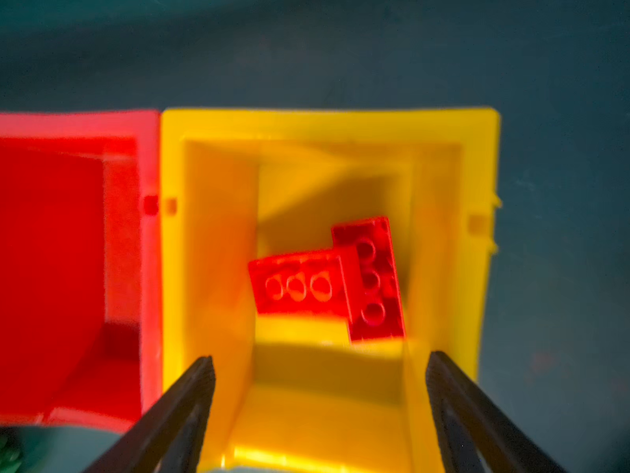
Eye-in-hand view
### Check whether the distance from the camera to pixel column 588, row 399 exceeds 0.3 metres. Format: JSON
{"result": false}

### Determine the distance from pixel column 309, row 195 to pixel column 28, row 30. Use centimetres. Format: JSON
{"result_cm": 24.2}

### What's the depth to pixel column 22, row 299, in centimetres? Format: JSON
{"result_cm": 14.5}

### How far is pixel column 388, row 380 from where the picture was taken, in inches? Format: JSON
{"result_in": 6.8}

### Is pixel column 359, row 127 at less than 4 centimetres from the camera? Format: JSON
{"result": false}

